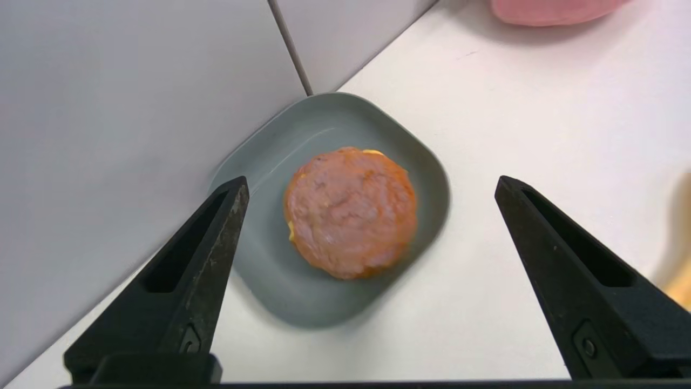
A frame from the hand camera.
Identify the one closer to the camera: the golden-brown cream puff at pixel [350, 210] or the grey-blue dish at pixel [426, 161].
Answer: The golden-brown cream puff
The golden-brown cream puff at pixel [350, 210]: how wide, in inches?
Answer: 2.8 inches
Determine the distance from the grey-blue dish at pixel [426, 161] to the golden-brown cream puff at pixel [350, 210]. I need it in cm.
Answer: 6.6 centimetres
